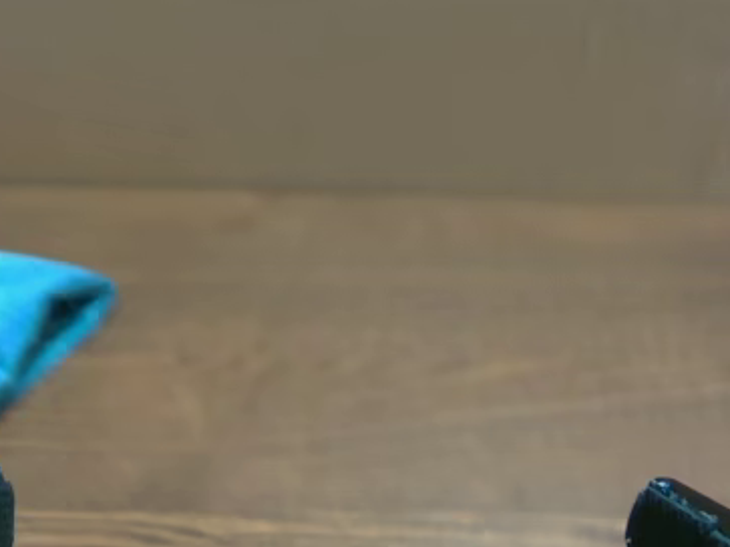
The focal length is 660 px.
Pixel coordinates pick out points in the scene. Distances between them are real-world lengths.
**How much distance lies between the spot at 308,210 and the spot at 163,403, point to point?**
10.6 inches

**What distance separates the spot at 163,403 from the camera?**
14.6 inches

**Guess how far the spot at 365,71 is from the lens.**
22.6 inches

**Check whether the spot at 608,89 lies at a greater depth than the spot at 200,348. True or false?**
True

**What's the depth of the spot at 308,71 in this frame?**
22.5 inches

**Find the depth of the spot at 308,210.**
23.4 inches

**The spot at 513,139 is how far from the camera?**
24.2 inches

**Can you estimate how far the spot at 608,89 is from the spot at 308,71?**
10.5 inches

